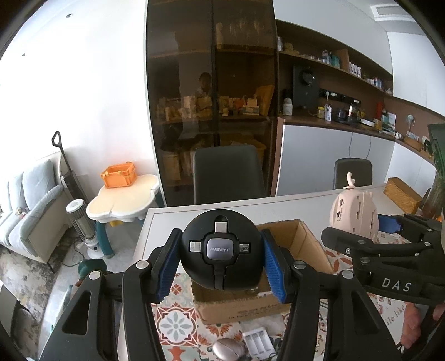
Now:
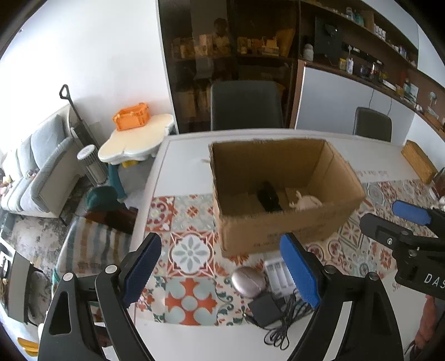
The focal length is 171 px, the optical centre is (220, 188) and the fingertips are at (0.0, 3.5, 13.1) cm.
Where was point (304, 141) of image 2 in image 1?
[279, 223]
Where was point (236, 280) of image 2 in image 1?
[218, 348]
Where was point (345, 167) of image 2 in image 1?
[316, 246]
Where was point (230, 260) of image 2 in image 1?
[212, 332]
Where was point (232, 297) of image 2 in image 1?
out of view
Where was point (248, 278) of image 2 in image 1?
[228, 347]
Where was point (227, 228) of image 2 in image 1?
[201, 309]
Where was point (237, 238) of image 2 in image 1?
[213, 314]
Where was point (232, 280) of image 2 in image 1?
[214, 349]
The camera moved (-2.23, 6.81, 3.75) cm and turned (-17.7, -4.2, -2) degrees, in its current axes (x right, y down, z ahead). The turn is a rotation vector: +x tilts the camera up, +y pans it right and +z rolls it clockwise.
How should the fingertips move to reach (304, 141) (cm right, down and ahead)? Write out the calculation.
Same point in image 1: (279, 223)
Lens distortion: too large to triangulate
Depth: about 28.6 cm
Right of the camera: about 15.7 cm
Down from the camera: about -8.9 cm
From the fingertips = (right, down, depth) - fingertips = (15.7, -8.9, 28.6) - (0.0, 3.5, 13.1) = (15.7, -12.4, 15.5) cm
Between the fingers? no
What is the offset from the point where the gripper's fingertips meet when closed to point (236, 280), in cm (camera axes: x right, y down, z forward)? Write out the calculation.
Same point in image 1: (218, 348)
Lens distortion: too large to triangulate
Depth: about 24.8 cm
Right of the camera: about 2.6 cm
Down from the camera: about 14.8 cm
From the fingertips = (right, down, depth) - fingertips = (2.6, 14.8, 24.8) - (0.0, 3.5, 13.1) = (2.6, 11.3, 11.7) cm
Between the fingers? no
